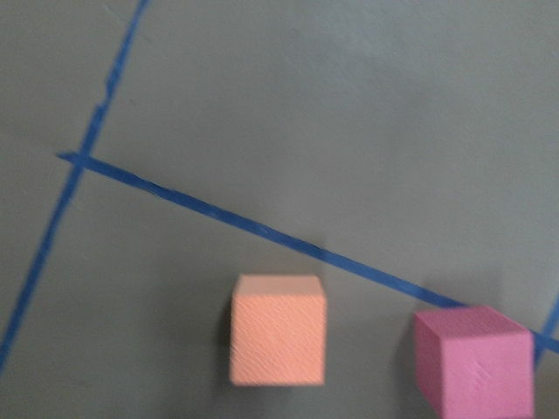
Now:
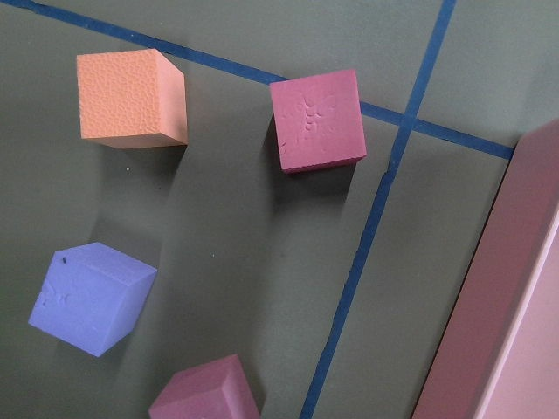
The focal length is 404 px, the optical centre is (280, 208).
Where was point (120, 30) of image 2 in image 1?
[250, 224]
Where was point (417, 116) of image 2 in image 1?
[551, 336]
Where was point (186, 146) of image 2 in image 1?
hidden
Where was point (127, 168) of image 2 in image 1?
hidden
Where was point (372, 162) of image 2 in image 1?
hidden
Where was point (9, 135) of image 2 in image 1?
[116, 325]
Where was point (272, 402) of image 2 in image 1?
out of view
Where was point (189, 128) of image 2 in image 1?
hidden
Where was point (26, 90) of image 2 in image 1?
[139, 278]
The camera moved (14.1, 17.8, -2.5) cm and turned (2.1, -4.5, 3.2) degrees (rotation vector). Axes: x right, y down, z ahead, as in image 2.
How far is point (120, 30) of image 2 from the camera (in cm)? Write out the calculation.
Same point in image 1: (250, 224)
Lens distortion: small
With the camera's turn undone = (250, 224) rotated by (-2.1, 4.5, -3.2) degrees = (283, 240)
Disparity in y = 240 - 30 = 210 px
Pixels from centre = 240 - 208 = 32 px
Depth = (focal length * move down - pixels from centre * move ahead) / disparity = (404 * 17.8 - 32 * (-2.5)) / 210 = (7191.2 - (-80)) / 210 = 7271.2 / 210 = 34.6 cm
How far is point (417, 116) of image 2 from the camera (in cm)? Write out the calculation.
Same point in image 1: (551, 336)
Lens distortion: small
With the camera's turn undone = (551, 336) rotated by (-2.1, 4.5, -3.2) degrees = (611, 343)
Disparity in y = 343 - 116 = 227 px
Pixels from centre = 343 - 208 = 135 px
Depth = (focal length * move down - pixels from centre * move ahead) / disparity = (404 * 17.8 - 135 * (-2.5)) / 227 = (7191.2 - (-337.5)) / 227 = 7528.7 / 227 = 33.2 cm
